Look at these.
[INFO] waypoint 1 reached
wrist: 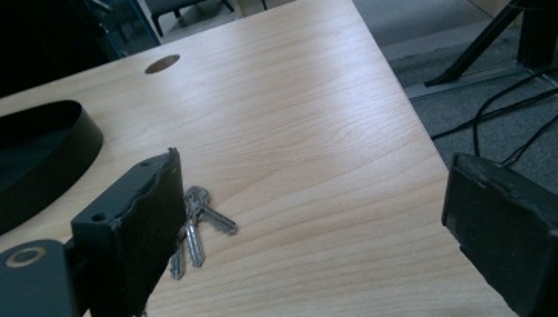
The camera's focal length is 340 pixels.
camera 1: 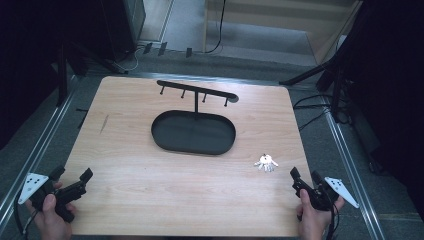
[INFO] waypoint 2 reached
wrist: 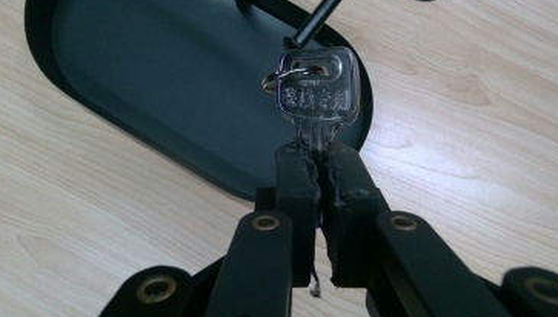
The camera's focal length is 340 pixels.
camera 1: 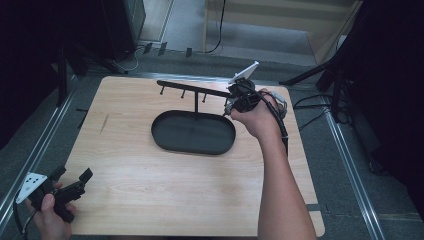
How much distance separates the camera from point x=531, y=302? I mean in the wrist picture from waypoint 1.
About 0.065 m.
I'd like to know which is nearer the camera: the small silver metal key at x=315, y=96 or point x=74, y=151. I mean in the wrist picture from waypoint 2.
It looks like the small silver metal key at x=315, y=96 is nearer.
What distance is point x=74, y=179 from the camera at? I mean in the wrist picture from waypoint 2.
Maybe 0.290 m.
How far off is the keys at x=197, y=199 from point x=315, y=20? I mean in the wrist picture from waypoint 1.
Around 0.268 m.
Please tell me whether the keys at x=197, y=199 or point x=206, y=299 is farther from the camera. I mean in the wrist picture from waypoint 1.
It's the keys at x=197, y=199.
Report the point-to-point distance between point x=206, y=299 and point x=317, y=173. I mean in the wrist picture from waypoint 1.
The distance is about 0.086 m.
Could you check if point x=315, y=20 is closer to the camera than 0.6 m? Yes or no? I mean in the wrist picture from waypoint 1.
yes
